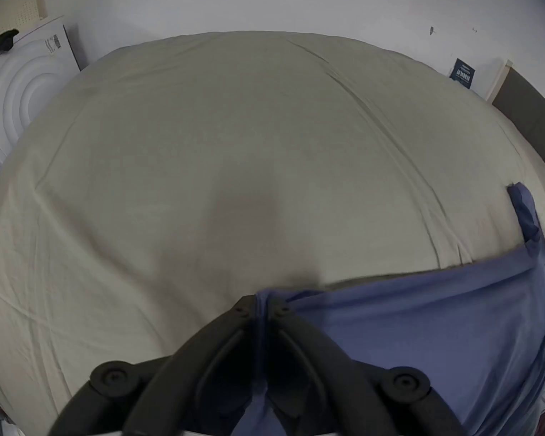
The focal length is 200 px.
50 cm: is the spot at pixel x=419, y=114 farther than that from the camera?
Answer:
No.
